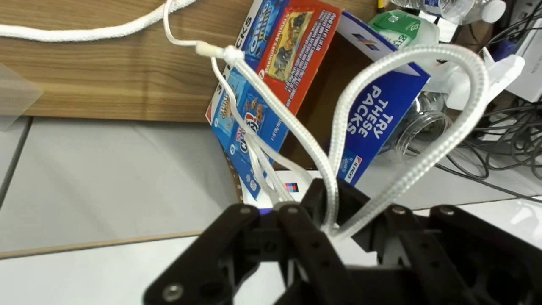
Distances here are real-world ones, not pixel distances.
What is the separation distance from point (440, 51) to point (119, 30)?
42.1cm

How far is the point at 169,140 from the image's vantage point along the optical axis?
0.535m

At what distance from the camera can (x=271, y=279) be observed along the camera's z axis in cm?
11.9

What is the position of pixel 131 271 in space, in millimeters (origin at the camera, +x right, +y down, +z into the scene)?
(-150, 124, 329)

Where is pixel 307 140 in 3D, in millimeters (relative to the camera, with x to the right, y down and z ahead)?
(18, -7, 166)

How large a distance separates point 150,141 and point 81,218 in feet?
0.602

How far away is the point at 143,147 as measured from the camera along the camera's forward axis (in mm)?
504

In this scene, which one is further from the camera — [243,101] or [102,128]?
[102,128]

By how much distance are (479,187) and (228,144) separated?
2.070 feet

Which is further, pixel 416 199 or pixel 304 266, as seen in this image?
pixel 416 199

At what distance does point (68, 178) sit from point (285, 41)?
331mm

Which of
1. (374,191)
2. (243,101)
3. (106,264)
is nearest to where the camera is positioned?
(106,264)

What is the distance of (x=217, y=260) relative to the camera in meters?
0.096

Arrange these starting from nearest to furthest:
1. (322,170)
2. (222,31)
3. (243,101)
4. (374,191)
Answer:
(322,170) < (243,101) < (222,31) < (374,191)

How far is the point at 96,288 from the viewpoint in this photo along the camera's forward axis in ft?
0.999

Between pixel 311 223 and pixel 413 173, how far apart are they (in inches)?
1.95

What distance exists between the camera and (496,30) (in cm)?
64.3

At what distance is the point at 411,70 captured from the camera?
38.4 cm

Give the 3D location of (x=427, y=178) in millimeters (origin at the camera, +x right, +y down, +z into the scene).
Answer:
(350, 54, 707)

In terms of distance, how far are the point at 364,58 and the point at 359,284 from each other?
0.446 meters

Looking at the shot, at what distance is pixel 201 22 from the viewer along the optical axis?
1.528ft

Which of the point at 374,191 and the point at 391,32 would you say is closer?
the point at 391,32

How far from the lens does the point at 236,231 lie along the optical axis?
0.111 meters
